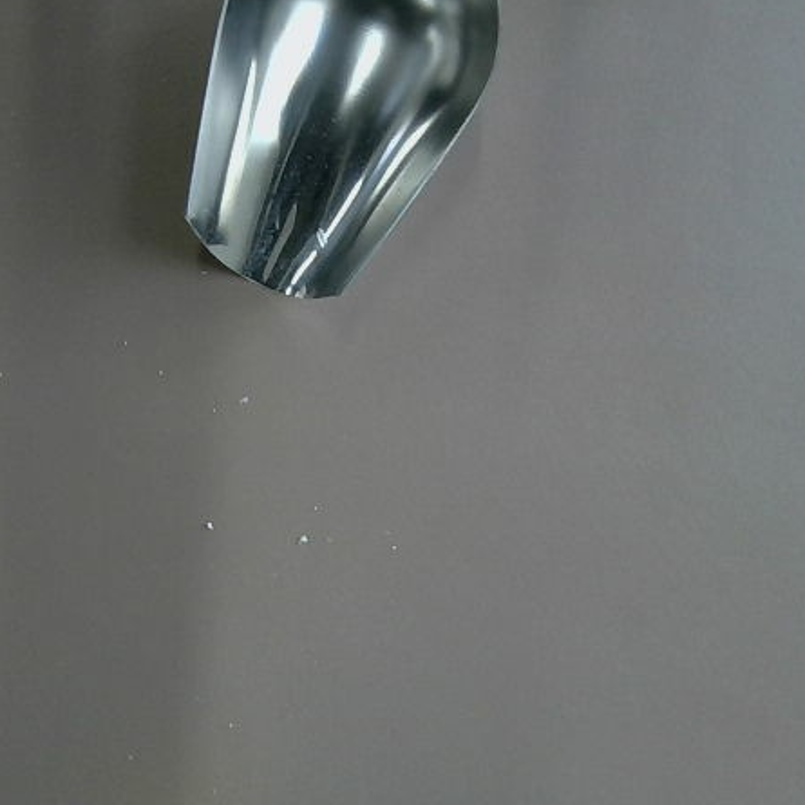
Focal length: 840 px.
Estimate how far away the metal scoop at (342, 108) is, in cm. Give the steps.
Real span ≈ 9.2 cm
Opposite edges: (207, 81), (460, 132)
Span in pixels = √((460 - 207)² + (132 - 81)²) = 258 px
Distance = focal length · real span / span in pixels = 840 · 9.2 / 258 = 30.0 cm
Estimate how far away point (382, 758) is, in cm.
35.6
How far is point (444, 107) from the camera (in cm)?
29.9
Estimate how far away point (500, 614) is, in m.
0.35
